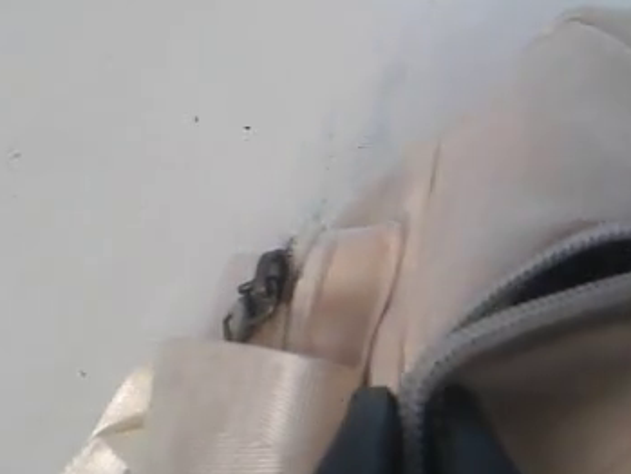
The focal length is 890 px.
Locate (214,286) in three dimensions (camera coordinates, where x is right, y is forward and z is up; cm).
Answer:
(-4.0, 35.9, -2.0)

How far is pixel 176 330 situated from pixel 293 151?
90 mm

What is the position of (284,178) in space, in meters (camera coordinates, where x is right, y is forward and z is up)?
(-0.013, 0.376, 0.025)

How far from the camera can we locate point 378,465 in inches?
3.71

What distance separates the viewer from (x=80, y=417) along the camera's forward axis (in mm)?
351

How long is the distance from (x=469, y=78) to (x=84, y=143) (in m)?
0.17

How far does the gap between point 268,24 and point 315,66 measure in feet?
0.11

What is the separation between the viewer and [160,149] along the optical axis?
396mm

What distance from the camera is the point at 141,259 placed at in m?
0.37

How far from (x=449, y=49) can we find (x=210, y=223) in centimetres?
13.0

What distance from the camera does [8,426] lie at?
35.4 cm

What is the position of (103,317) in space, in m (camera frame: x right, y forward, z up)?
(-0.084, 0.366, -0.032)

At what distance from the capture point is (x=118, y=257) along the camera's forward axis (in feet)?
1.24

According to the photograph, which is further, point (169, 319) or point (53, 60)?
point (53, 60)

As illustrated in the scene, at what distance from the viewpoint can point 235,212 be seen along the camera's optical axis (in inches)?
14.70

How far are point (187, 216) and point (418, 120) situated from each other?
0.10 m

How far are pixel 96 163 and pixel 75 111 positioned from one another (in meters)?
0.03

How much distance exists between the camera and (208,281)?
14.21 inches

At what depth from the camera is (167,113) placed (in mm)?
404
